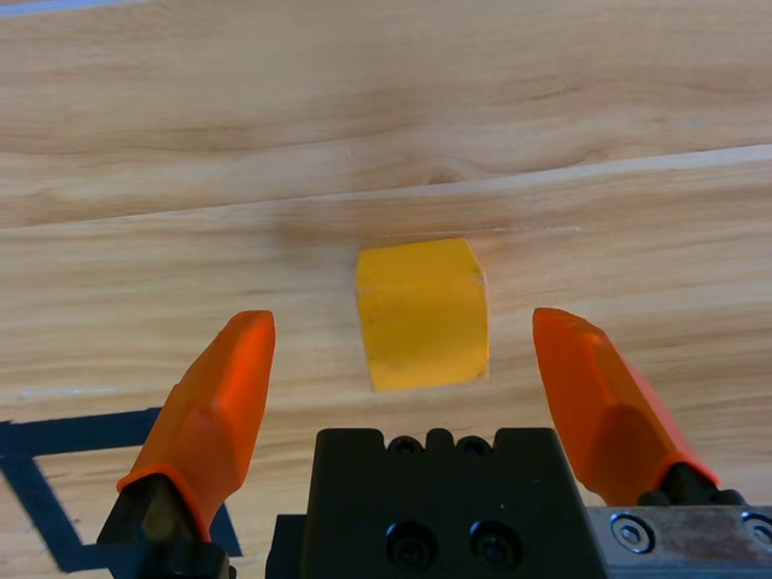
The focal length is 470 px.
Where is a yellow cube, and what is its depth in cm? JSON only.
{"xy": [421, 313], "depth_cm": 14.6}
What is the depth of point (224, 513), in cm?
23.9
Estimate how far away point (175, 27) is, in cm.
14.5
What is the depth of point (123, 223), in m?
0.172
